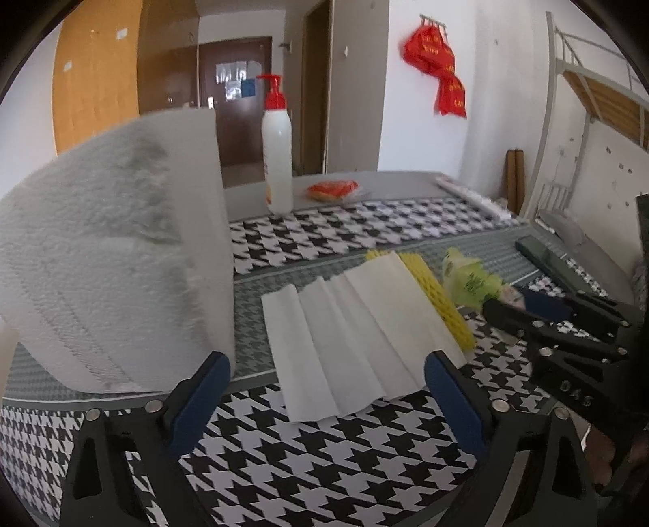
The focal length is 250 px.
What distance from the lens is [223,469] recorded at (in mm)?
107

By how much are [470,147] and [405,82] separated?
744 millimetres

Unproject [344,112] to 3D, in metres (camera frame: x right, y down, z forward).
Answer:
(0.128, -1.201, 1.471)

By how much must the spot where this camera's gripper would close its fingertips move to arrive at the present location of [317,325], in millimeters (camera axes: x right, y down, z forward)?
(-7, -2, 57)

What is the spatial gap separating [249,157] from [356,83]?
2.53 meters

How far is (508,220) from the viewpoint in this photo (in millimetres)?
393

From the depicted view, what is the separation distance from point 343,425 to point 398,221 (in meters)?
0.28

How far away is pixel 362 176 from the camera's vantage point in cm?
49.0

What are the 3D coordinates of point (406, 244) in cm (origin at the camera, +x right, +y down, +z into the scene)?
(9.8, -4.6, 29.2)

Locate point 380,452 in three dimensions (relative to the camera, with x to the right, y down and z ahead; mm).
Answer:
(32, 101, 121)

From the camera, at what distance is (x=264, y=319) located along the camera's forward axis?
0.653ft

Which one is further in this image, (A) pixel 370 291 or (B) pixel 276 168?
(B) pixel 276 168

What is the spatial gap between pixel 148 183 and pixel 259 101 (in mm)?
3812

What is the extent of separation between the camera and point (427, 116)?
3.826ft

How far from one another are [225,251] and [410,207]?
30.2 centimetres

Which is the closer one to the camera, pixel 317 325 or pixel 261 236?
pixel 317 325

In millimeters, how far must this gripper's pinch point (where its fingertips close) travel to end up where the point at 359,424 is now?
58

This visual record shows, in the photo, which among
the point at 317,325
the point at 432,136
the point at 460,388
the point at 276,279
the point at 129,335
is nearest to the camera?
the point at 460,388

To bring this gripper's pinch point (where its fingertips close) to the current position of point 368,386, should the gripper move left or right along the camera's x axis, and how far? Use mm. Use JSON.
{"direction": "right", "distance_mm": 27}

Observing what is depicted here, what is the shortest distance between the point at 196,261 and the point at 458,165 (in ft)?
6.17

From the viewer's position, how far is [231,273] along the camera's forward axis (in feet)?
0.72

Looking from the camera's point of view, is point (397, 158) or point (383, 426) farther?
point (397, 158)

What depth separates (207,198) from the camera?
0.473 ft

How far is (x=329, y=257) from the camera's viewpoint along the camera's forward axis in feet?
0.88

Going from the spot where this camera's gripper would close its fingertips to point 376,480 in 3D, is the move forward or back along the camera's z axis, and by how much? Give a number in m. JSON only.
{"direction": "back", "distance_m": 0.023}

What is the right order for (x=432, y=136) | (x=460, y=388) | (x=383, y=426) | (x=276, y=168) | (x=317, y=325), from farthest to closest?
(x=432, y=136) → (x=276, y=168) → (x=317, y=325) → (x=383, y=426) → (x=460, y=388)

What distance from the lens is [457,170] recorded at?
1.49 meters
